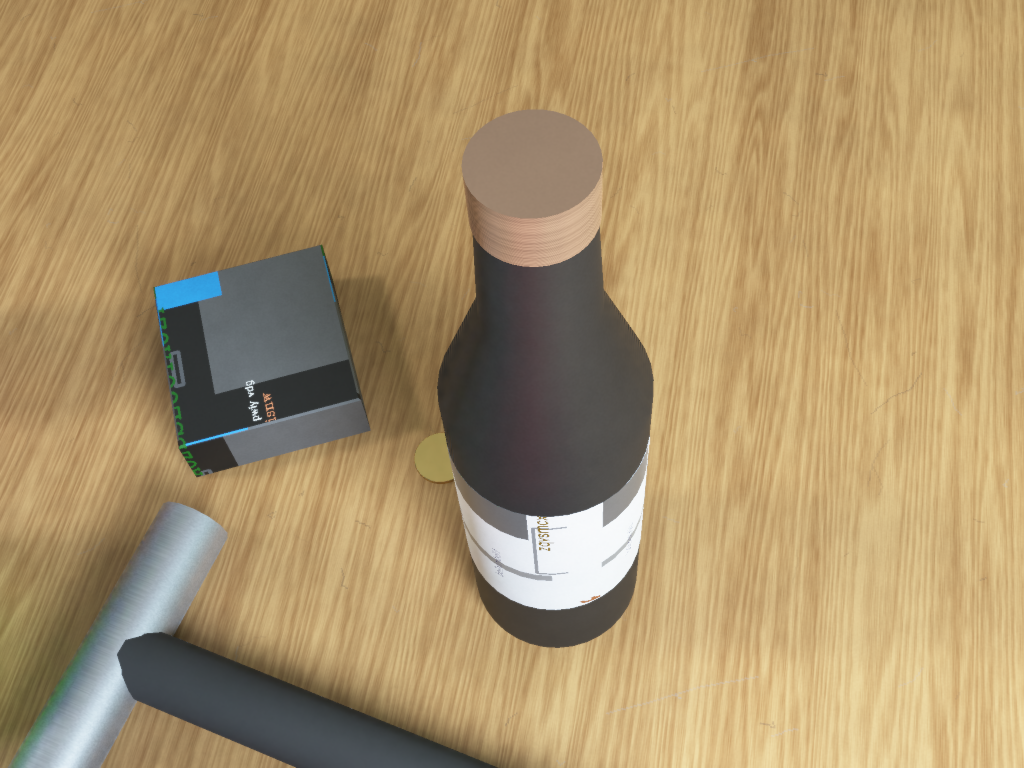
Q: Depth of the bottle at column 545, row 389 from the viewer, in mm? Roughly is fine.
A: 308
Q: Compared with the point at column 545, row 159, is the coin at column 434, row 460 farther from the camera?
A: Yes
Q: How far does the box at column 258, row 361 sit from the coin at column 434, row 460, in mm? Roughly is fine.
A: 79
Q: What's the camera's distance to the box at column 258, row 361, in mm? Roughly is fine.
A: 484
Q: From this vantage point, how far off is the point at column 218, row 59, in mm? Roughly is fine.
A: 605
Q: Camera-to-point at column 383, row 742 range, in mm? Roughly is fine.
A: 408
